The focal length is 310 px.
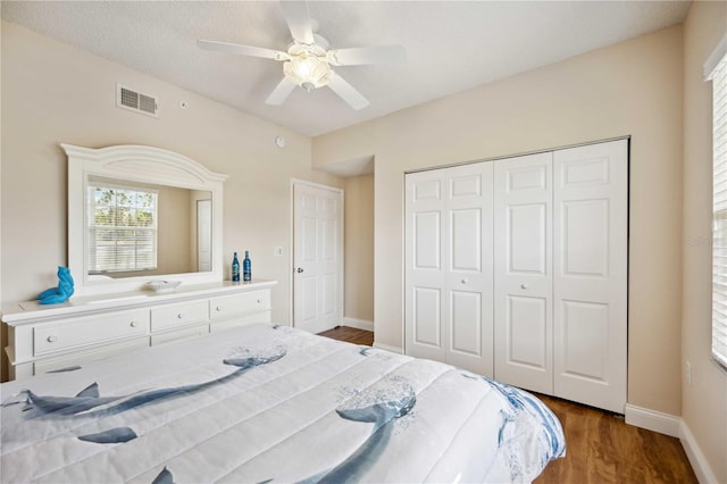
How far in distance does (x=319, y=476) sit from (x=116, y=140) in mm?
2859

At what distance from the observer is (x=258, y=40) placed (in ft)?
6.98

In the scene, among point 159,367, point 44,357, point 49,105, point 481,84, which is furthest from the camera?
point 481,84

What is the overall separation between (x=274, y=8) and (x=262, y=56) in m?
0.29

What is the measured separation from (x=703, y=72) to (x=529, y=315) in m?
1.80

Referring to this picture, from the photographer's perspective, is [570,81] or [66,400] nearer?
[66,400]

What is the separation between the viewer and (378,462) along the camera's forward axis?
2.52ft

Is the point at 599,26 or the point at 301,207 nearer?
the point at 599,26

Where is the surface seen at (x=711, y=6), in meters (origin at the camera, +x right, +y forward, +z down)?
(1.74, 1.55, -1.18)

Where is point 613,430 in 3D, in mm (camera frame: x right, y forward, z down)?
(1665, 2061, 1250)

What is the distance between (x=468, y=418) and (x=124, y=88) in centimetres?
322

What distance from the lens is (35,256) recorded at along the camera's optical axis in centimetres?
208

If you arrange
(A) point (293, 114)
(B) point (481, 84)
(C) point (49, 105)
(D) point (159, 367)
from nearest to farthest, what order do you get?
(D) point (159, 367) < (C) point (49, 105) < (B) point (481, 84) < (A) point (293, 114)

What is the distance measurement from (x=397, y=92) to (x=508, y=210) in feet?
4.85

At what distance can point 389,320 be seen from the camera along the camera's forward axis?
3.39 metres

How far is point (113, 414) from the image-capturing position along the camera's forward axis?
37.7 inches

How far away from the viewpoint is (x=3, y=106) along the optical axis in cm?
197

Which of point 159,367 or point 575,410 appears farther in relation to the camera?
point 575,410

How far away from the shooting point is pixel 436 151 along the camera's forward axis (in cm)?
304

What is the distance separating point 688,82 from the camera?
188cm

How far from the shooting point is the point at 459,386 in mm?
1180

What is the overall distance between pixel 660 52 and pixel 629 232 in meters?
1.20

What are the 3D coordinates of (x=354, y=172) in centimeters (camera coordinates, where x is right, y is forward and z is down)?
(-12, 432, -97)
